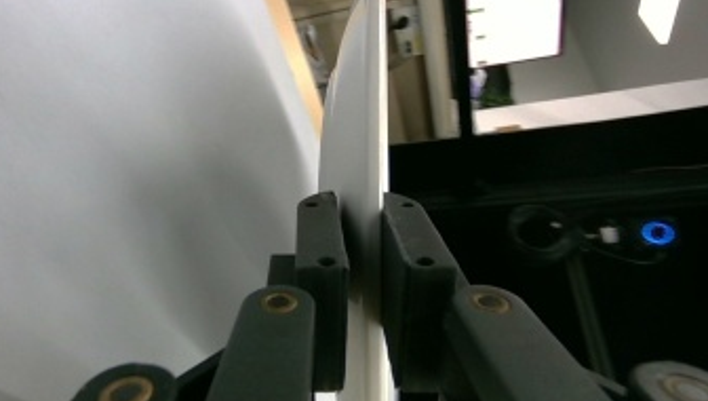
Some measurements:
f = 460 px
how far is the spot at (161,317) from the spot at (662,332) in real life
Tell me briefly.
1310 mm or so.
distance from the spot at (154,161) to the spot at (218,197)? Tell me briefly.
roughly 41 mm
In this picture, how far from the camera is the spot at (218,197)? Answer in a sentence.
I'd say 180 mm.
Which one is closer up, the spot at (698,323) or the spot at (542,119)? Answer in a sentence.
It looks like the spot at (698,323) is nearer.
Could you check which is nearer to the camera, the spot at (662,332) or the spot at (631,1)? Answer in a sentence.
The spot at (662,332) is closest.
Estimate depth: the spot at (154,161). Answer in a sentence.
That's 142 mm.
